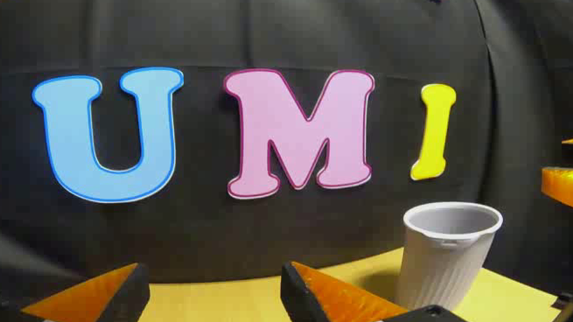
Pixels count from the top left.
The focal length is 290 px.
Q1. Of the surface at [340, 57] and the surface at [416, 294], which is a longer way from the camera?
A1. surface at [340, 57]

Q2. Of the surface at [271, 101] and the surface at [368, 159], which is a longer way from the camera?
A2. surface at [368, 159]

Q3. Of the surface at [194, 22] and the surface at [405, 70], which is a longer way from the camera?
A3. surface at [405, 70]

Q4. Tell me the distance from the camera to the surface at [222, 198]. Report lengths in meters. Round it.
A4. 0.54

